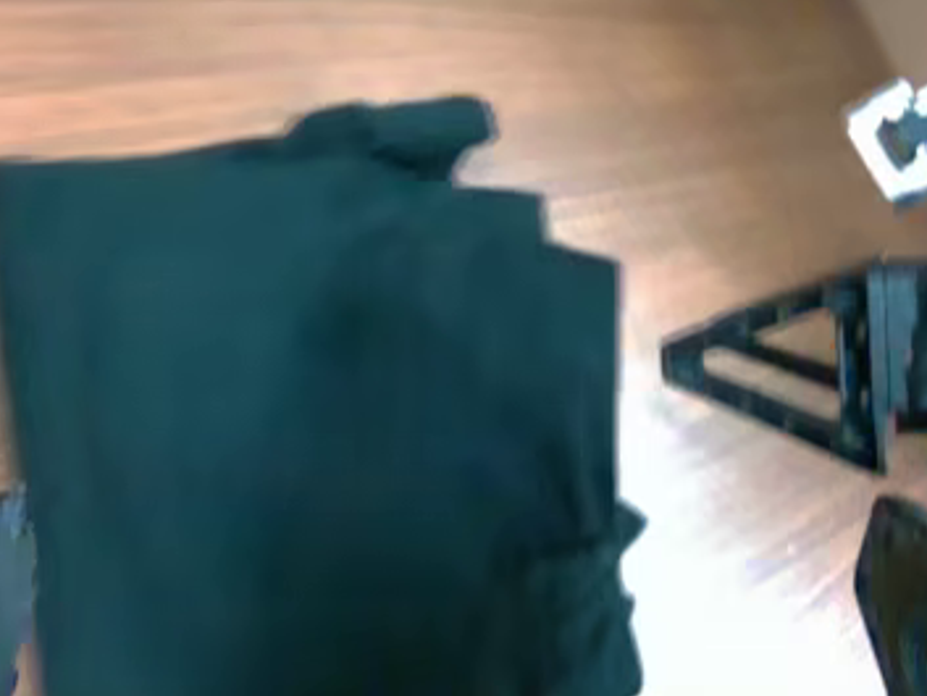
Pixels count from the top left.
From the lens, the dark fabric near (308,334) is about 36.2 cm away.
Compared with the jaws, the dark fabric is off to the left.
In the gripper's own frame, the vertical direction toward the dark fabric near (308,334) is down.
